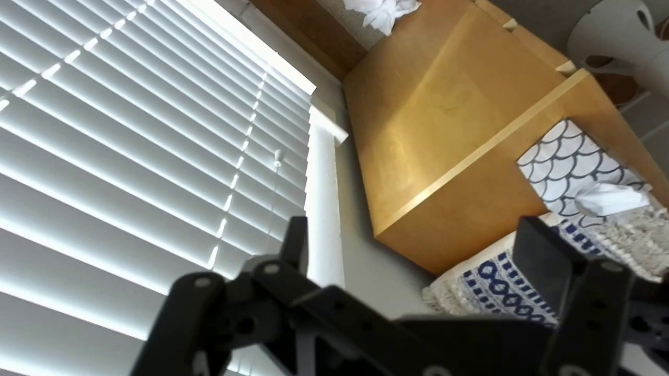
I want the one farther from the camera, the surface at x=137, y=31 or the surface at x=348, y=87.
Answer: surface at x=348, y=87
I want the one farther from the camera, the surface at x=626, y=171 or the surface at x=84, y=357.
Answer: surface at x=626, y=171
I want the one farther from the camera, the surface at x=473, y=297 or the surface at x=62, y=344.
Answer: surface at x=473, y=297
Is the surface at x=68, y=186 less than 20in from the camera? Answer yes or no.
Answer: Yes.
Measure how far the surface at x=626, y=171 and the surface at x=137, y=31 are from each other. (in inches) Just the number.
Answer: 28.8
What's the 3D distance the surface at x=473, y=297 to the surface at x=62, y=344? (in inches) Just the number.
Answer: 27.8
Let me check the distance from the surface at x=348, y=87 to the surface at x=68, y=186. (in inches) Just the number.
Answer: 41.5
